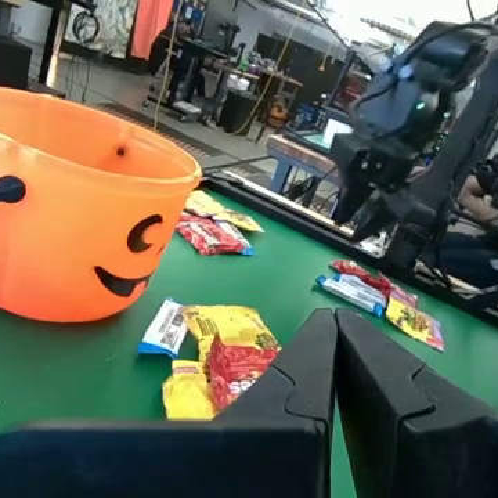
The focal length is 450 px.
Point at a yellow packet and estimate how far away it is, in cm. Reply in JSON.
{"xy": [187, 399], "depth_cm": 30.4}
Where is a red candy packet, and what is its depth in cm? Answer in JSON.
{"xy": [212, 240], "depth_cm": 58.0}
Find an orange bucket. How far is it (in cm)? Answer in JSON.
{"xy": [54, 255], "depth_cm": 28.9}
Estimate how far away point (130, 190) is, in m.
0.283
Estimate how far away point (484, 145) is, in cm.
69.4
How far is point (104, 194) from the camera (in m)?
0.275
